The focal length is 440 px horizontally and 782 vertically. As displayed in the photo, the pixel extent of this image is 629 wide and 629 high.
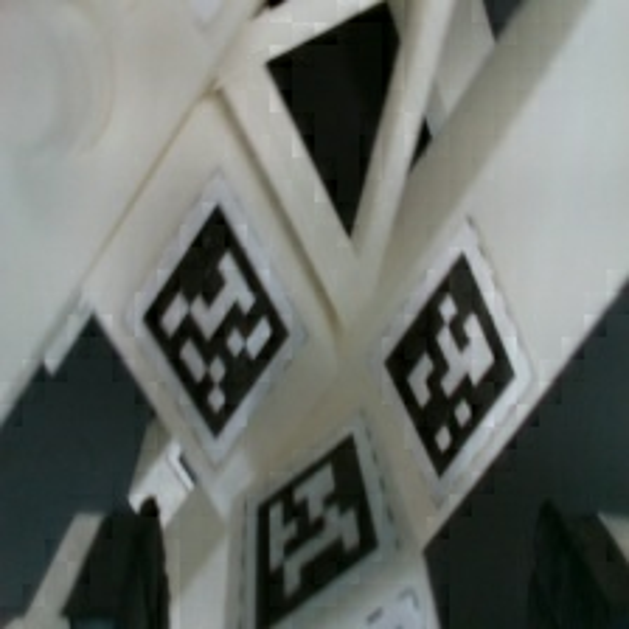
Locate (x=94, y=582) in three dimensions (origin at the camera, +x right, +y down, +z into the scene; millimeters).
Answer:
(-33, 23, 66)

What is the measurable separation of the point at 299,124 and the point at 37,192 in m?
0.104

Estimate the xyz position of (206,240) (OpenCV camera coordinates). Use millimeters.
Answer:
(-22, -8, 88)

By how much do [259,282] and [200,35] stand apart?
0.093ft

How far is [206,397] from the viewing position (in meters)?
0.093

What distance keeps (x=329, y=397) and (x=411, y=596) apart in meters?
0.035

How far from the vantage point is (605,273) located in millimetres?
96

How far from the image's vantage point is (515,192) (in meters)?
0.092

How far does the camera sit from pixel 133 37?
0.260ft

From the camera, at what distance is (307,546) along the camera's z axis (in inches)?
3.04

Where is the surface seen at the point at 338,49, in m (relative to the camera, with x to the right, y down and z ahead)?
(0.007, -0.056, 0.170)

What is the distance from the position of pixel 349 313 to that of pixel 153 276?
4.2 centimetres

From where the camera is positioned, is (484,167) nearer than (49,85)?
No

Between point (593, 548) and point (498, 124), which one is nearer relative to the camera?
point (593, 548)

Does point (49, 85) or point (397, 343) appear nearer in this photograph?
point (49, 85)

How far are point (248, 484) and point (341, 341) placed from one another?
0.027 metres

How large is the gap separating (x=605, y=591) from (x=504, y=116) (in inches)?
2.10

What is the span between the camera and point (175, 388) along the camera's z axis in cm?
9.2

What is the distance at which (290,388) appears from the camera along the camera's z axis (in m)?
0.094

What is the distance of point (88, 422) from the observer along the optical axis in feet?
0.635

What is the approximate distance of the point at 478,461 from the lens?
0.101 m
